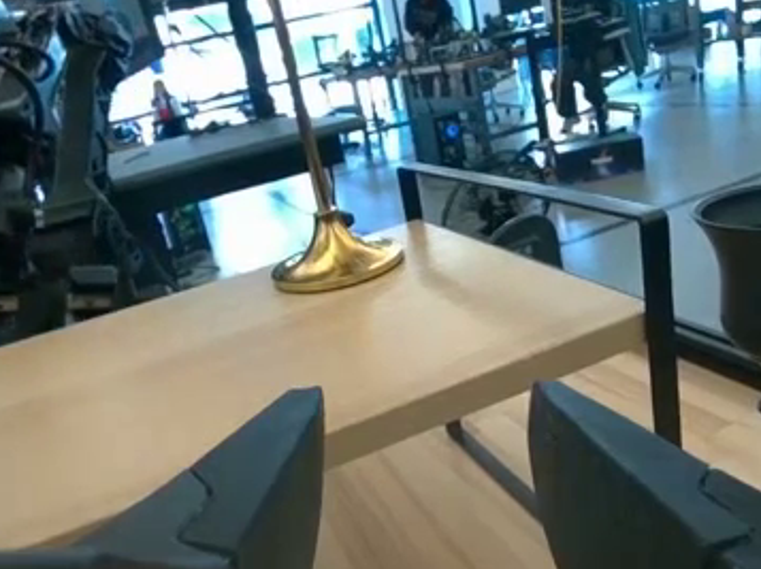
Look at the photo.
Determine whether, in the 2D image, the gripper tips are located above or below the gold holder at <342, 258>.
below
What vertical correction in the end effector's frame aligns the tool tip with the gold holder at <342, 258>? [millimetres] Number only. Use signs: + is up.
-46
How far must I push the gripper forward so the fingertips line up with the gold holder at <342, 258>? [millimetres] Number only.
219
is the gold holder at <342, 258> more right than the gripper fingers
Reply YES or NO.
NO
